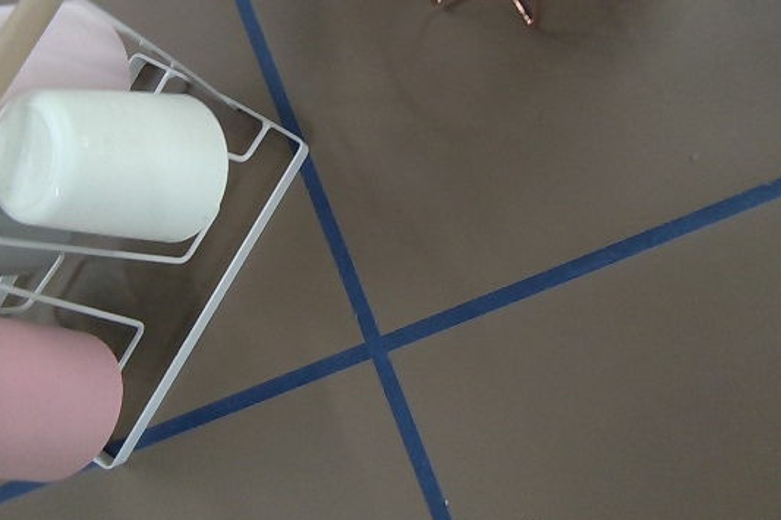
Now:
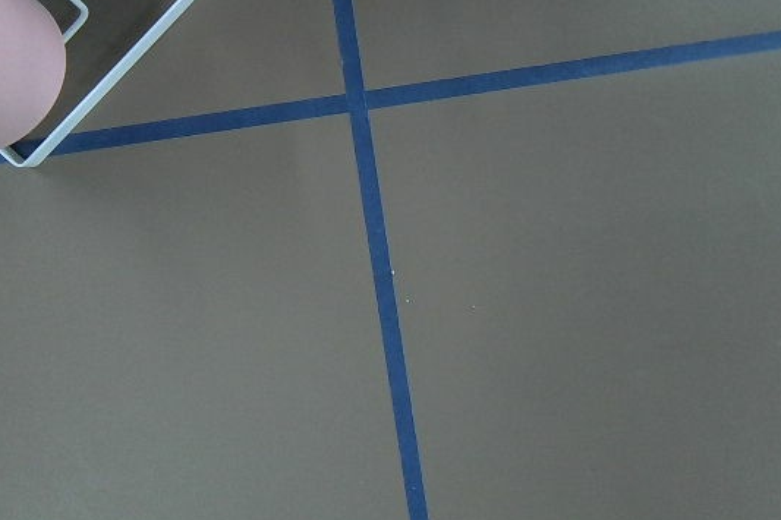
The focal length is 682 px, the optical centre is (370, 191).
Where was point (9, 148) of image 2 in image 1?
[101, 454]
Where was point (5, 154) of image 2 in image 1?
[97, 461]
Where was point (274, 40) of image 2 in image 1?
[296, 310]
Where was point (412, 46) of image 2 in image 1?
[412, 287]
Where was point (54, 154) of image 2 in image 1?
[138, 448]
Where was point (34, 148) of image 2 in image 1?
[119, 447]
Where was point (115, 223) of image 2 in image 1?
[194, 502]
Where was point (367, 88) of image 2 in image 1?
[382, 333]
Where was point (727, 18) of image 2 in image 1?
[695, 190]
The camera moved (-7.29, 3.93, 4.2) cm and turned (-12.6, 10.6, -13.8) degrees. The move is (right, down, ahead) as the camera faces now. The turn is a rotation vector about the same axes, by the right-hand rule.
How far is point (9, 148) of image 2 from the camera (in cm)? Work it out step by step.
In image 1: (101, 454)
Lens distortion: small
Corrected for the turn = (101, 454) rotated by (12.6, -10.6, 13.8) degrees = (-81, 222)
Shift in x = -81 - 9 = -90 px
Pixels from centre = -81 - 370 = -451 px
Depth = (focal length * move right - pixels from centre * move ahead) / shift = (682 * (-7.29) - (-451) * 4.2) / (-90) = (-4971.78 - (-1894.2)) / (-90) = -3077.58 / (-90) = 34.2 cm
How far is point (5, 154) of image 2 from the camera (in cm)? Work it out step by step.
In image 1: (97, 461)
Lens distortion: small
Corrected for the turn = (97, 461) rotated by (12.6, -10.6, 13.8) degrees = (-86, 228)
Shift in x = -86 - 5 = -91 px
Pixels from centre = -86 - 370 = -456 px
Depth = (focal length * move right - pixels from centre * move ahead) / shift = (682 * (-7.29) - (-456) * 4.2) / (-91) = (-4971.78 - (-1915.2)) / (-91) = -3056.58 / (-91) = 33.6 cm
